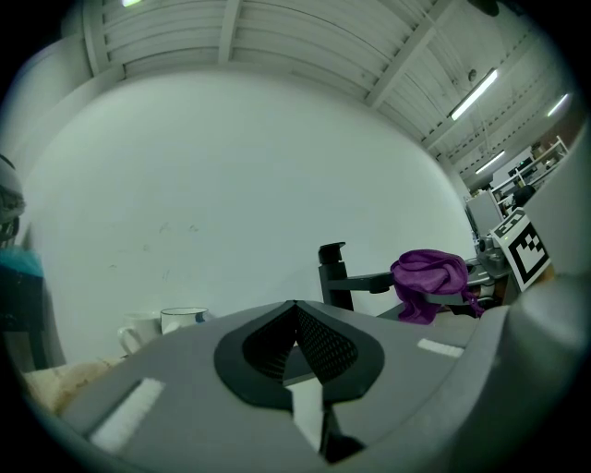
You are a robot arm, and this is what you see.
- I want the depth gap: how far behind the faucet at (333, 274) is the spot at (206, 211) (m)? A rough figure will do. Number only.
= 0.04
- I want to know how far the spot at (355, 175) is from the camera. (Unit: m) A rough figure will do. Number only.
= 0.52
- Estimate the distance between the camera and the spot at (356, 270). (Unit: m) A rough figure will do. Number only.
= 0.35
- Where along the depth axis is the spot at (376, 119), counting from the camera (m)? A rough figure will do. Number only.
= 1.16
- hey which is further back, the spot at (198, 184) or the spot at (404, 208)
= spot at (404, 208)
